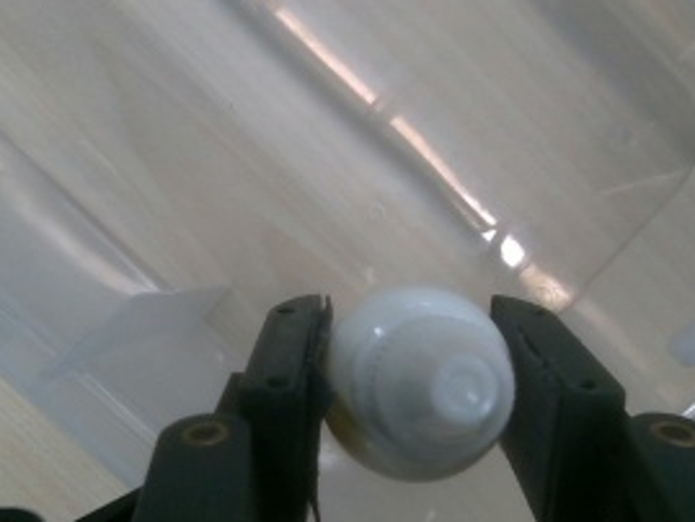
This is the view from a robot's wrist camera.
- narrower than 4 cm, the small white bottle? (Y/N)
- Y.
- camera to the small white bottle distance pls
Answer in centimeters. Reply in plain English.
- 7.9 cm or so.
